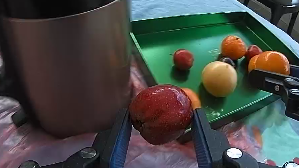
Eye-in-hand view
Operator: Find the distance between the red apple at column 161, row 118 and the camera.
Robot: Roughly 10.1 cm.
Operator: Would the red apple at column 161, row 118 make it through a 8 cm-wide passage? True or false?
Robot: true
